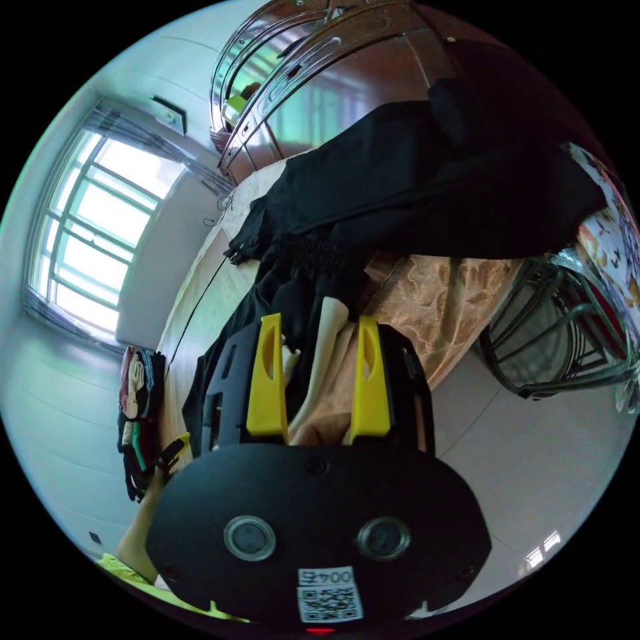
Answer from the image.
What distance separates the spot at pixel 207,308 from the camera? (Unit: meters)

Around 0.770 m

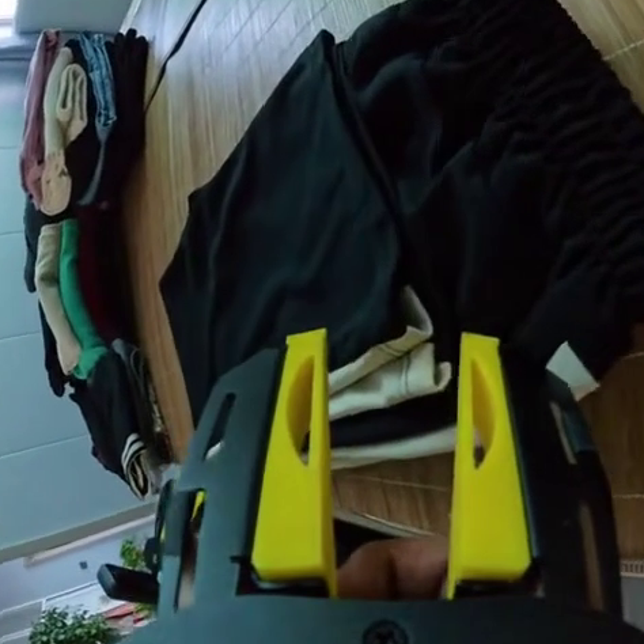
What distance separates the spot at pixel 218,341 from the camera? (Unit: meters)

Around 0.544 m

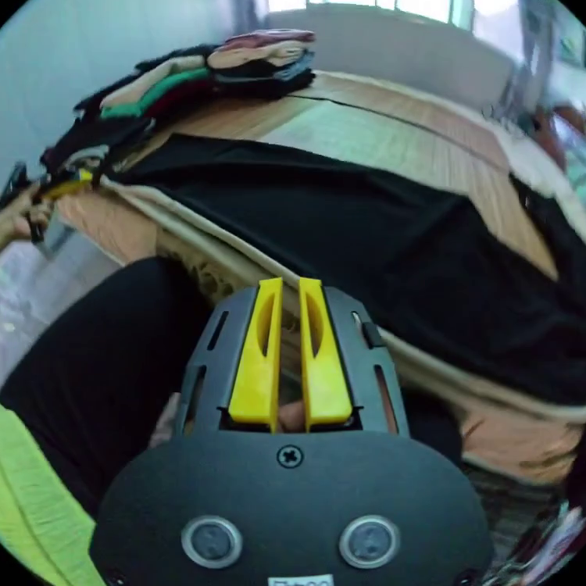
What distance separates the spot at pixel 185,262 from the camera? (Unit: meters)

Around 0.361 m

